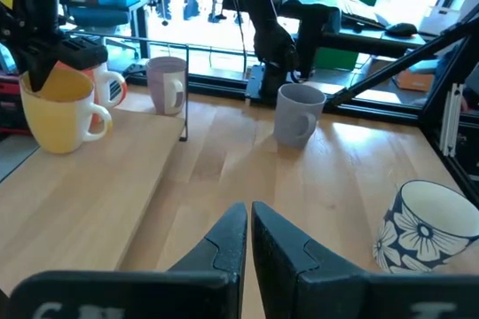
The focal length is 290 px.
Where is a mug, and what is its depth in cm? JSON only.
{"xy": [62, 112], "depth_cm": 37.1}
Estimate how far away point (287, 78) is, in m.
0.708
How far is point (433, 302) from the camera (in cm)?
3.5
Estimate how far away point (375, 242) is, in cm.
38.1
